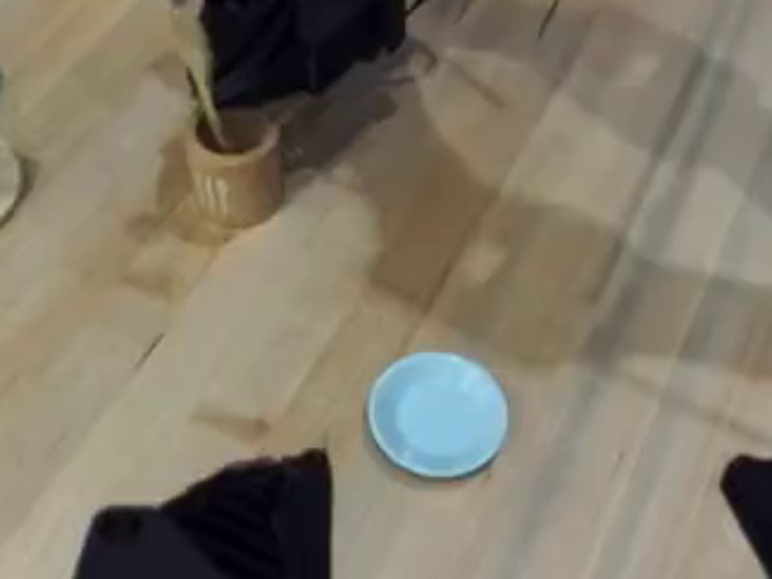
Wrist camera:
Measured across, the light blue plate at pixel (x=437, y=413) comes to 80 millimeters.
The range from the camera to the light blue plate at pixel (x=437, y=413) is 499 millimeters.
